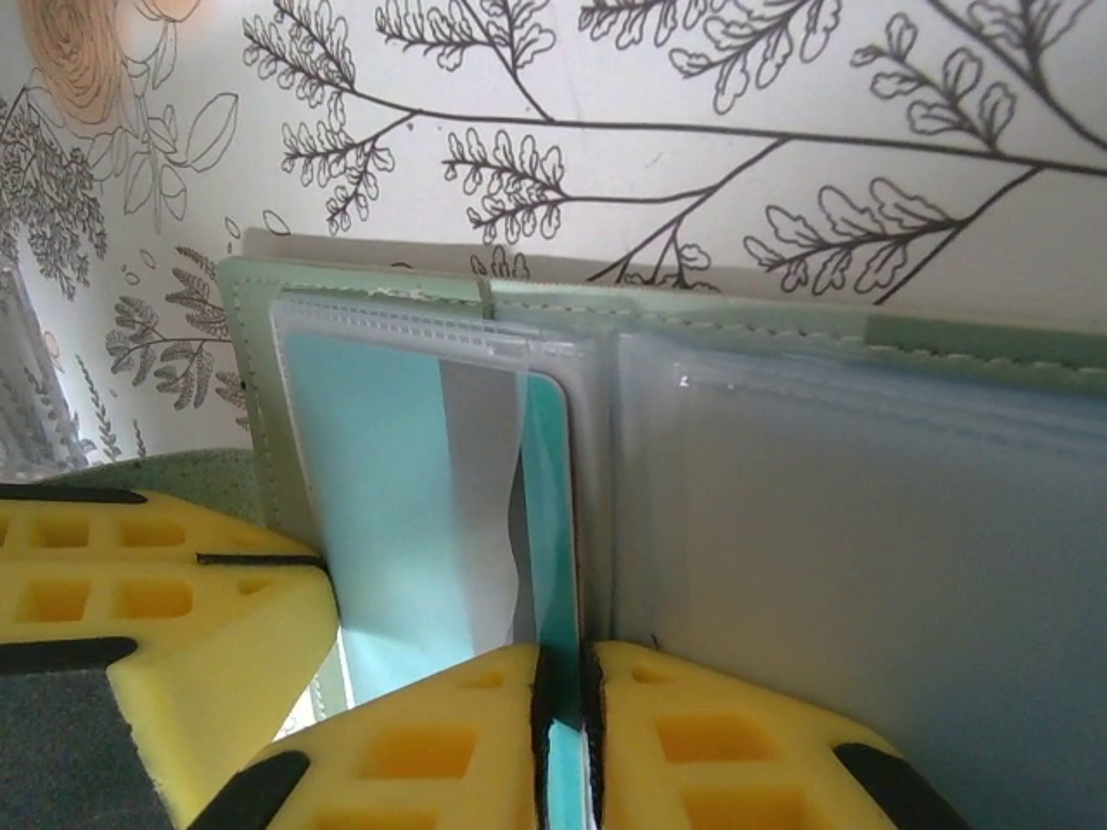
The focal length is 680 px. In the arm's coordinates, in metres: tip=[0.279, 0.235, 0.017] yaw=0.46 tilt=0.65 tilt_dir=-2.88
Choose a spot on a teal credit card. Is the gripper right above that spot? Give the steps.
Teal credit card: at (549, 467)
Going straight down, the gripper lands at: (567, 671)
Gap right in the picture ≈ 0.000 m
Gap up in the picture ≈ 0.032 m
Picture right, in the arm's axes = (cos(yaw), sin(yaw)) = (cos(0.46), sin(0.46)) = (0.896, 0.444)
Picture up, in the arm's axes = (-sin(yaw), cos(yaw)) = (-0.444, 0.896)
Move = gap right · picture right + gap up · picture up = 0.000 · (0.896, 0.444) + 0.032 · (-0.444, 0.896) = (-0.014, 0.029) m
Goal = tip + move = (0.279, 0.235) + (-0.014, 0.029) = (0.265, 0.264) m
Distance to move = √((-0.014)² + 0.029²) = 0.032 m
Lined up (within 0.02 m)? 0.032 ≥ 0.02, so no
